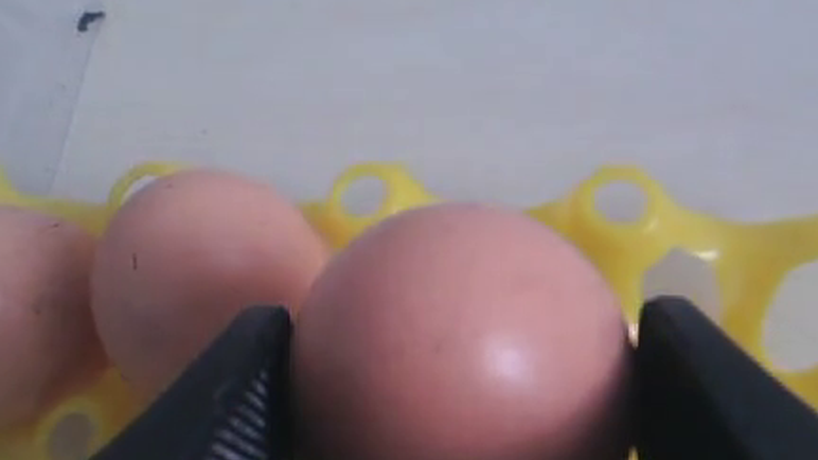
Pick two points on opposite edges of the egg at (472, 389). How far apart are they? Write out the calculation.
Physical size: about 3.7 cm
Edge pixels: (292, 389), (627, 389)
Size in pixels = 627 - 292 = 335 px
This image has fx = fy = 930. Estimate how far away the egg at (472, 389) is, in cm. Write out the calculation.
Depth = focal length * physical size / size in pixels = 930 * 3.7 / 335 = 10.3 cm
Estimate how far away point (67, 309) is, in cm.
17.9
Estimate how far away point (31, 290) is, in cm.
17.6
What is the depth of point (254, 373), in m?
0.10
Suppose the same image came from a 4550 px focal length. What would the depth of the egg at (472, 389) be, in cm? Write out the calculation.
Depth = focal length * physical size / size in pixels = 4550 * 3.7 / 335 = 50.3 cm
